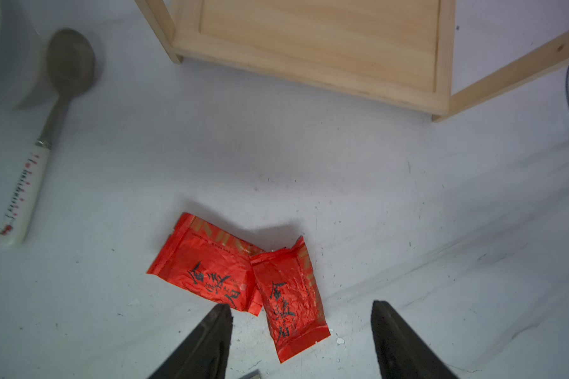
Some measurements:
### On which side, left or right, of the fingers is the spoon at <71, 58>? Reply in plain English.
Looks like left.

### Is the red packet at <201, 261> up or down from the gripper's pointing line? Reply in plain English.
It's down in the gripper's frame.

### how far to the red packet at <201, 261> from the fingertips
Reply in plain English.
About 0.121 metres.

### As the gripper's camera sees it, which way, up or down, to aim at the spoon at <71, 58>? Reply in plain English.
Up in the wrist-cam view.

